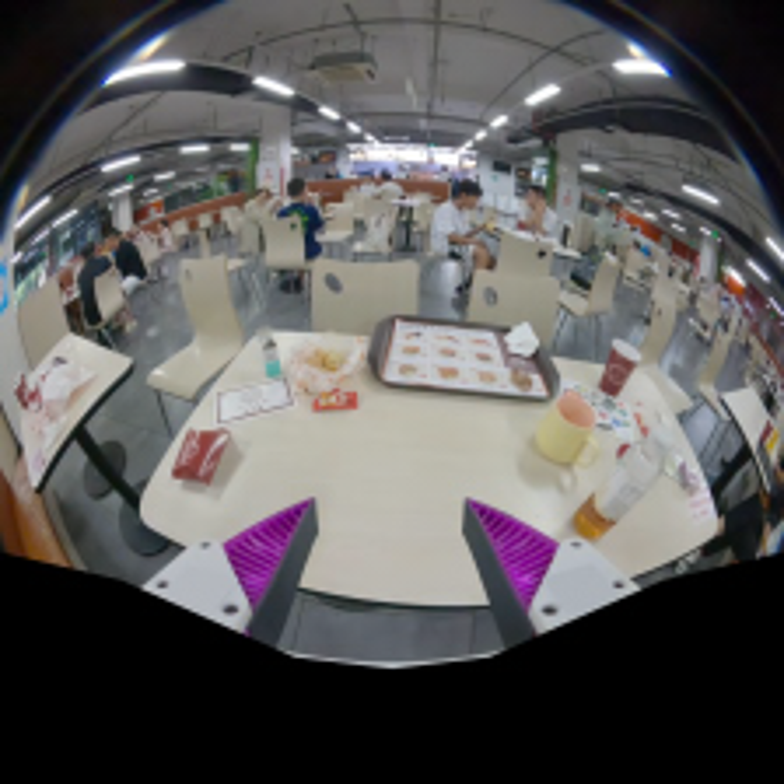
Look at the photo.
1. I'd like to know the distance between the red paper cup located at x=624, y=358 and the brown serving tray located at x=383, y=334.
59.7 cm
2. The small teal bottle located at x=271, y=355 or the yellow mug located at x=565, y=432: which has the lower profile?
the small teal bottle
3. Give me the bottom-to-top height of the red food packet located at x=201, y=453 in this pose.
5.1 cm
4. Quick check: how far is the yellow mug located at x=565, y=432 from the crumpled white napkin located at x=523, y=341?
37.1 cm
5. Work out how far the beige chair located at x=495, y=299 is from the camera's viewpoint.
93.6 cm
